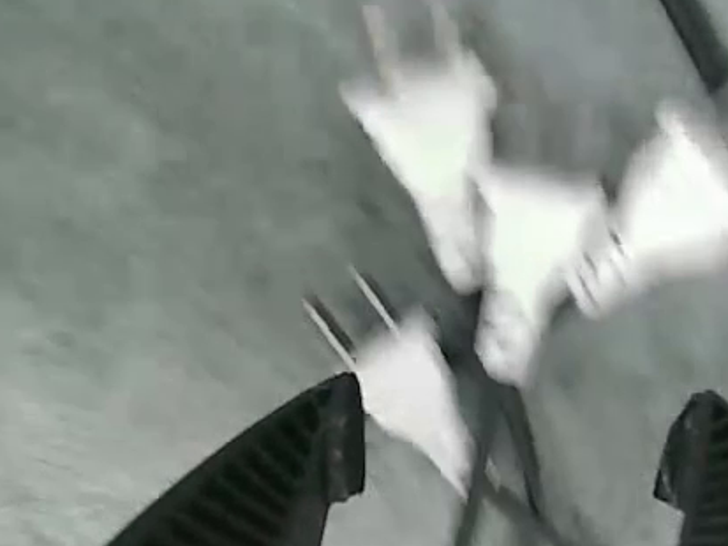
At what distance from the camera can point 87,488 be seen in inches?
8.48

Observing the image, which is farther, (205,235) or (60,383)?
(60,383)

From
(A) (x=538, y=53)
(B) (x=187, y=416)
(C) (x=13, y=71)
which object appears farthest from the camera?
(B) (x=187, y=416)

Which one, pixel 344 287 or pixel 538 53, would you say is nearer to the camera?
pixel 538 53

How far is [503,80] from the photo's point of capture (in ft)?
0.504

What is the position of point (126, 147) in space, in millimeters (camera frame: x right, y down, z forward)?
(-50, -27, 173)

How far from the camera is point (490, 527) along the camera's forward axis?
19.8 centimetres

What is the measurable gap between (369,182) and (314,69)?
0.025 metres

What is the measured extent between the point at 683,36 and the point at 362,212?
72 mm

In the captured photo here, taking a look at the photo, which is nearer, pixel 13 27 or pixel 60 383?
pixel 13 27

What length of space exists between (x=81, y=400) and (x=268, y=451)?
112mm

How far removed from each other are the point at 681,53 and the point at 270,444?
0.341 ft

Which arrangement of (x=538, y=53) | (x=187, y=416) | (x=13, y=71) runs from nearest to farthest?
1. (x=538, y=53)
2. (x=13, y=71)
3. (x=187, y=416)

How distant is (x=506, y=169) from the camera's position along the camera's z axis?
16.0 centimetres

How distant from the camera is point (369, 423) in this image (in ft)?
0.633

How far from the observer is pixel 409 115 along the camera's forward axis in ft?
0.513

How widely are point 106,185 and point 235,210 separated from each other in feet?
0.093

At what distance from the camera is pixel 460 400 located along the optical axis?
18.4 centimetres

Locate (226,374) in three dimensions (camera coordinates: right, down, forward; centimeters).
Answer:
(-3.3, 2.4, 19.3)

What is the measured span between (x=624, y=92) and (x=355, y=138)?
2.14 inches

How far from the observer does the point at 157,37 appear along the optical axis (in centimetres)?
16.2

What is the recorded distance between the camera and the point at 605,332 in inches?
6.74

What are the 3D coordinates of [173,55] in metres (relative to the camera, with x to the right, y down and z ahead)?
(-0.038, -0.044, 0.163)
